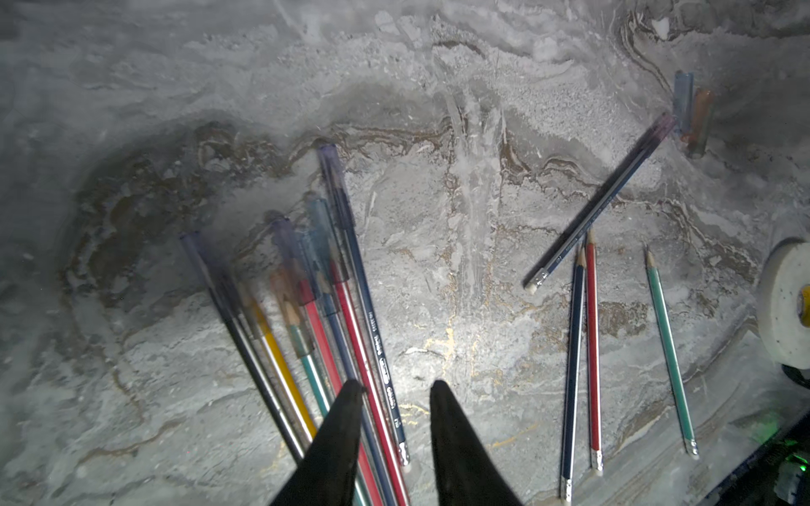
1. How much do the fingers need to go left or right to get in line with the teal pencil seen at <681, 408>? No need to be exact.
247 mm to the right
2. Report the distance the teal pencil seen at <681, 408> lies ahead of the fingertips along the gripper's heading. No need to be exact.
about 95 mm
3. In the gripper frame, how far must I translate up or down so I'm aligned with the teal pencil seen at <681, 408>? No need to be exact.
146 mm down
